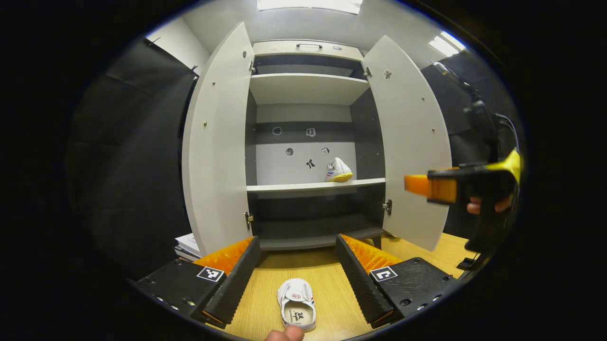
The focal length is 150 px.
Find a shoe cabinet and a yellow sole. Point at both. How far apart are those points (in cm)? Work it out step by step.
Shoe cabinet: pixel (303, 142), depth ≈ 69.1 cm
Yellow sole: pixel (342, 178), depth ≈ 41.7 cm
Offset across the image ≈ 20.9 cm
Depth offset = 69.1 - 41.7 = 27.4 cm
Straight-line distance = sqrt(offset across the image^2 + depth offset^2) = sqrt(20.9^2 + 27.4^2) = 34.5 cm
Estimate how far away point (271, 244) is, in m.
0.386
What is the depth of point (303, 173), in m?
0.696
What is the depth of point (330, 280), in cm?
33.0
